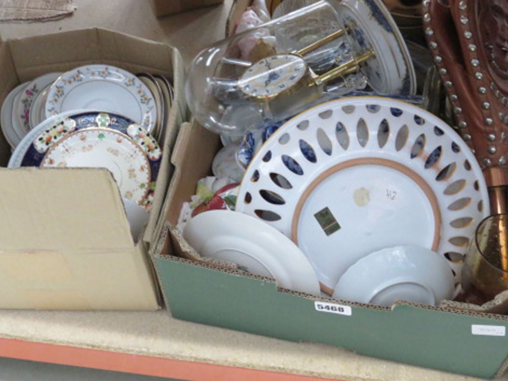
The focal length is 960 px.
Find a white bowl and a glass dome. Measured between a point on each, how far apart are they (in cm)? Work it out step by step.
White bowl: pixel (252, 248), depth ~ 96.7 cm
Glass dome: pixel (299, 63), depth ~ 105.9 cm
Gap across the image ~ 19.8 cm
Depth gap = 105.9 - 96.7 = 9.2 cm
Total distance = sqrt(gap across the image**2 + depth gap**2) = sqrt(19.8**2 + 9.2**2) = 21.8 cm
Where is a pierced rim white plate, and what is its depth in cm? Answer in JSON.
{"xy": [366, 183], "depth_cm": 101.9}
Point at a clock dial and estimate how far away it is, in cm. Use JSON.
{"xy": [272, 75], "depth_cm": 105.8}
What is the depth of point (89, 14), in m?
1.367
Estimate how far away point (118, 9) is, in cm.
137.4
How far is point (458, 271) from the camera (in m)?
0.986
